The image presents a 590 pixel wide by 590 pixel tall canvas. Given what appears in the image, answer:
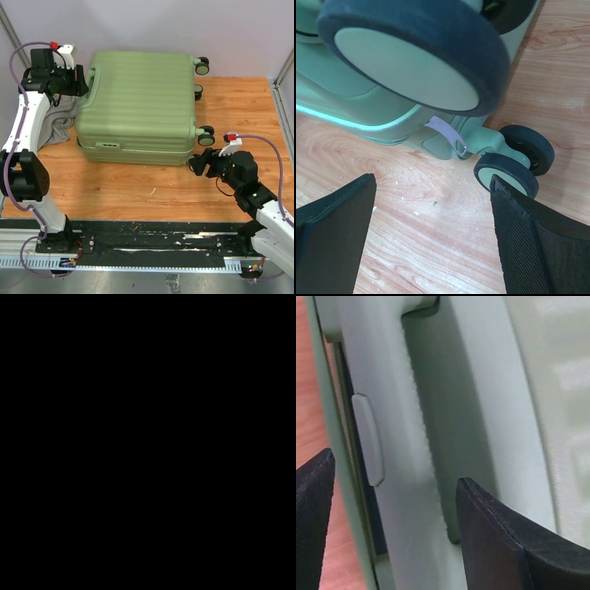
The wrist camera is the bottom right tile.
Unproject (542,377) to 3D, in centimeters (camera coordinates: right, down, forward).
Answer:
(4.0, -2.7, 15.8)

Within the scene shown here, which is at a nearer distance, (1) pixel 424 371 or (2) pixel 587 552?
(2) pixel 587 552

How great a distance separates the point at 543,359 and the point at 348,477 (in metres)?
0.114

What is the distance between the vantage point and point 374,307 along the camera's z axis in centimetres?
15.2

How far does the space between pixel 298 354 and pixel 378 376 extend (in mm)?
254

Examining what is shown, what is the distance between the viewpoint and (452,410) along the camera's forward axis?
163mm

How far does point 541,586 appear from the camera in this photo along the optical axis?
0.212ft

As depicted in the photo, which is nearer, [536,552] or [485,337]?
[536,552]

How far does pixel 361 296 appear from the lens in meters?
0.152

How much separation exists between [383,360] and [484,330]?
42 millimetres

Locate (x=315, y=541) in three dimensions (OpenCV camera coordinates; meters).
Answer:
(-0.040, 0.030, 0.114)

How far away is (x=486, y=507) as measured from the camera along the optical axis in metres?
0.110

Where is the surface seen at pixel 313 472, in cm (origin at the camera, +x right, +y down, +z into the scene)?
(-4.3, 1.0, 12.1)

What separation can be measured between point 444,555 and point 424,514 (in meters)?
0.019

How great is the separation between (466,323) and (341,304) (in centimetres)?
5.6

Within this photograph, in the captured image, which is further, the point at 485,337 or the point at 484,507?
the point at 485,337

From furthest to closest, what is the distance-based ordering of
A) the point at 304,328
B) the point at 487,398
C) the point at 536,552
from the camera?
the point at 304,328, the point at 487,398, the point at 536,552

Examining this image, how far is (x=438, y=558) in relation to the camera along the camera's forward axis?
0.157 m

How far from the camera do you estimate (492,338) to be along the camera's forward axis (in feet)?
0.501

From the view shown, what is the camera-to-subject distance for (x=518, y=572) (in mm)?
75

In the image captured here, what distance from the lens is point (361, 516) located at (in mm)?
204

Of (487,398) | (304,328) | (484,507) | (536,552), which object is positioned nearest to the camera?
(536,552)

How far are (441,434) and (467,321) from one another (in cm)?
4.9
